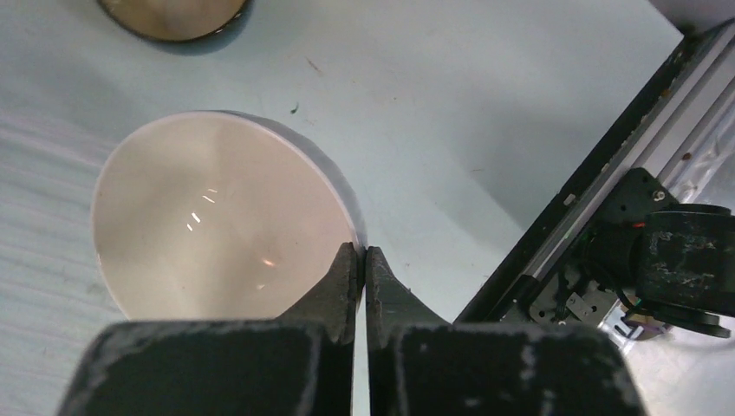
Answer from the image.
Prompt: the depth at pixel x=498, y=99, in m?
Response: 0.381 m

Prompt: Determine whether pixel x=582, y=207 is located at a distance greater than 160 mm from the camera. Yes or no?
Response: yes

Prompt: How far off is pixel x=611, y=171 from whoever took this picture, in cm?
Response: 39.1 cm

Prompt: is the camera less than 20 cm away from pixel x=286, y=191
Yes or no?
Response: yes

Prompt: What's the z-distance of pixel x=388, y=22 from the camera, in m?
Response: 0.371 m

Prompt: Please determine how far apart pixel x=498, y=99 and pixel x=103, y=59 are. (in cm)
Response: 37.8 cm

